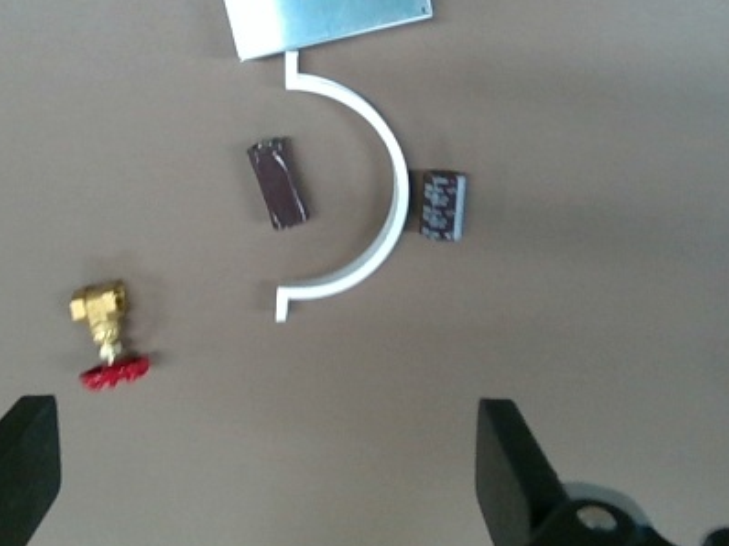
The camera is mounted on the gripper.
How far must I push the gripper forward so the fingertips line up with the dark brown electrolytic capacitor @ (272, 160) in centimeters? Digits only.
33.8

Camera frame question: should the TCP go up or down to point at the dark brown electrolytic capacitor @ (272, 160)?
up

